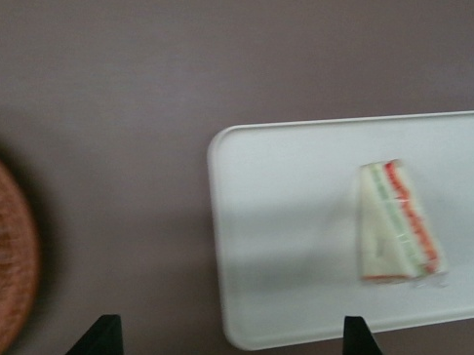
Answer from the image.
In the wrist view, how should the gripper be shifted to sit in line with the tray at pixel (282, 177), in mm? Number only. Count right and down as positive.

[35, -32]

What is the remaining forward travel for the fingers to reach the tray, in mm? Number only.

283

